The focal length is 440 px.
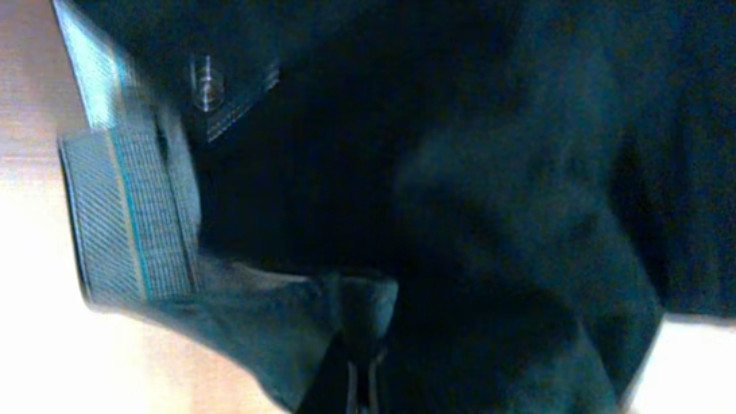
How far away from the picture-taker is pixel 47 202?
0.751ft

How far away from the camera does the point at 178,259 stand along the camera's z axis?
0.238m

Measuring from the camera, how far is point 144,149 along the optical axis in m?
0.227

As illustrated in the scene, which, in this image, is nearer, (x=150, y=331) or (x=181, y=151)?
(x=181, y=151)

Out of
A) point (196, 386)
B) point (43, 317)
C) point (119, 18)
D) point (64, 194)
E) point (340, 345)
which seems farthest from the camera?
point (196, 386)

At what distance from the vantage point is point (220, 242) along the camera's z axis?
9.74 inches

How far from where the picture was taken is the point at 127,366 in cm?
27.8

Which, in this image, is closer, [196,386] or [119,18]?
[119,18]

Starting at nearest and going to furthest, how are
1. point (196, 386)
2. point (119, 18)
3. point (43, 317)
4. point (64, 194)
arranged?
point (119, 18), point (64, 194), point (43, 317), point (196, 386)

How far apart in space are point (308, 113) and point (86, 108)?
0.365ft

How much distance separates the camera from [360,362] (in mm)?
78

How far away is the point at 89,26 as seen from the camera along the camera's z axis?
0.669 ft

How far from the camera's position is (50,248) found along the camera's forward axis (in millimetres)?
238

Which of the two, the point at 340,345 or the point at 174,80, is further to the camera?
the point at 174,80

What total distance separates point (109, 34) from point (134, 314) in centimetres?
16.1

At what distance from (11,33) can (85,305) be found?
0.490ft

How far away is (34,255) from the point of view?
0.237 m

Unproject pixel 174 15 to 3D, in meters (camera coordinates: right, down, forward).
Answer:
(-0.096, -0.095, 0.213)

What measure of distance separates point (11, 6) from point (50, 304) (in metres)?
0.158

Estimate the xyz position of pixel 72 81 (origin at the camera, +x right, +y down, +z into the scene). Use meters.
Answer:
(-0.145, -0.061, 0.212)

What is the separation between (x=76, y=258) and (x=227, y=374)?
127mm

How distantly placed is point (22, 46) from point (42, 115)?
3.2 cm

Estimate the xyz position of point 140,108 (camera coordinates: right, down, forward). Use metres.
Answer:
(-0.117, -0.051, 0.224)
